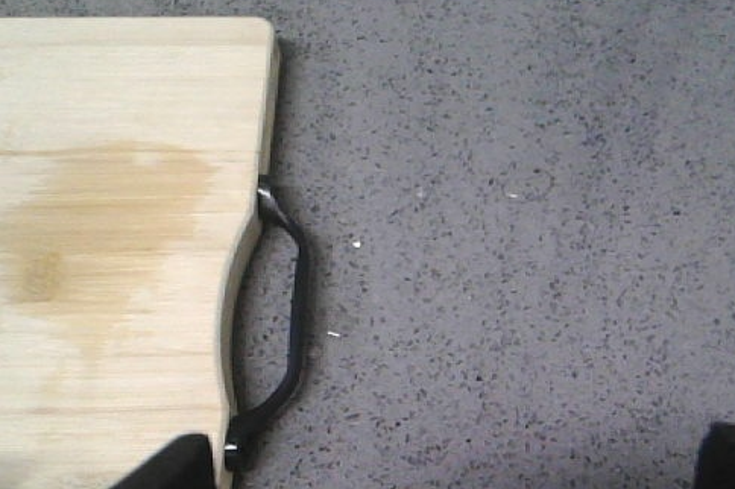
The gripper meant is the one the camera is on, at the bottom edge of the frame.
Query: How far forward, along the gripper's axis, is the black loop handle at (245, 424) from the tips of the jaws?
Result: 118 mm
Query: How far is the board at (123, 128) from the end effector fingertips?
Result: 244 mm
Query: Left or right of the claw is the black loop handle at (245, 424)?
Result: left
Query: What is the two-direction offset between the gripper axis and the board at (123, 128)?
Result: 133 mm left, 23 mm up
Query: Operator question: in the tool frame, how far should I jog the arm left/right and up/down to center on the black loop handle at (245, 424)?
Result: 72 mm left, 61 mm down
